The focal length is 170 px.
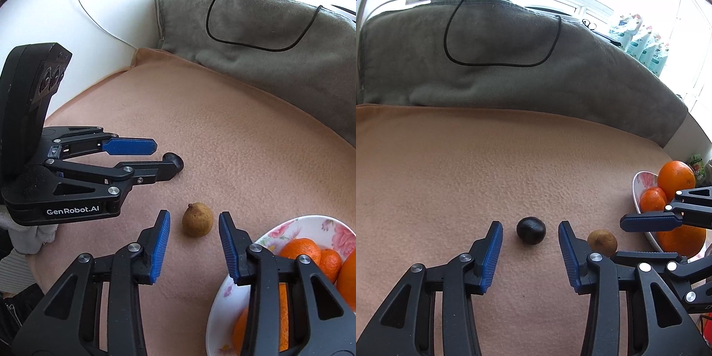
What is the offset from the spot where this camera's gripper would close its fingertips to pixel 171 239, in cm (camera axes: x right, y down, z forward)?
(-1.9, 2.4, 1.8)

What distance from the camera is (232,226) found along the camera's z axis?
0.097m

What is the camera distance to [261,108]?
22.5 cm

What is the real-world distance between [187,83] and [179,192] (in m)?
0.221

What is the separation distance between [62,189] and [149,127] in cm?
16.6

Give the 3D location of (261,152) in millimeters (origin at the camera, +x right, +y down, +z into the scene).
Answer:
(101, -30, 185)

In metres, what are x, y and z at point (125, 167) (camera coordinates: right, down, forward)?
(-0.039, -0.008, 0.122)

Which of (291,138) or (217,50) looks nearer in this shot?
(291,138)

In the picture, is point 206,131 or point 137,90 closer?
point 206,131

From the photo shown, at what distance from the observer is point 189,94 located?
0.261m

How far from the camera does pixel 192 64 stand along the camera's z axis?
30.3cm

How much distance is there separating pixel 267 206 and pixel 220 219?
74mm

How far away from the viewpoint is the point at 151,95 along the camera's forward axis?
0.273 meters

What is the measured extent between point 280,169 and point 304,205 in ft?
0.170

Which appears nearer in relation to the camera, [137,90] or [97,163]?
[97,163]

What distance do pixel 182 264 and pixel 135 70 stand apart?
405mm

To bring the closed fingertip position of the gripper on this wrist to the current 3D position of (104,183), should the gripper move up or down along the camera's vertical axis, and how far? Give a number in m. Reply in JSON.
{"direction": "up", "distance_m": 0.029}

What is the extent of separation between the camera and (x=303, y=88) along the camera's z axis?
163 mm

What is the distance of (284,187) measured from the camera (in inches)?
6.30

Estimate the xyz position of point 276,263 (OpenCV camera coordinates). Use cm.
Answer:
(4.4, 4.0, 6.1)

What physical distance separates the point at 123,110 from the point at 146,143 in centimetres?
12.9

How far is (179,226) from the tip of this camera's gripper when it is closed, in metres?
0.029

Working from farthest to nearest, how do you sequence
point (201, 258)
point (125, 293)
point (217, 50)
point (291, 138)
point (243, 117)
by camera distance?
point (217, 50) > point (243, 117) > point (291, 138) > point (201, 258) > point (125, 293)

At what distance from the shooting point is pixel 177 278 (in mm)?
127

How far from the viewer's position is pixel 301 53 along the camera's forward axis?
0.133 meters

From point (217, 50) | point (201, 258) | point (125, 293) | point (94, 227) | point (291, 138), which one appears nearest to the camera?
point (125, 293)

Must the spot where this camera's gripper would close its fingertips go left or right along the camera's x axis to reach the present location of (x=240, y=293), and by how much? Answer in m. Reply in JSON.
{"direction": "right", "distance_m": 0.033}
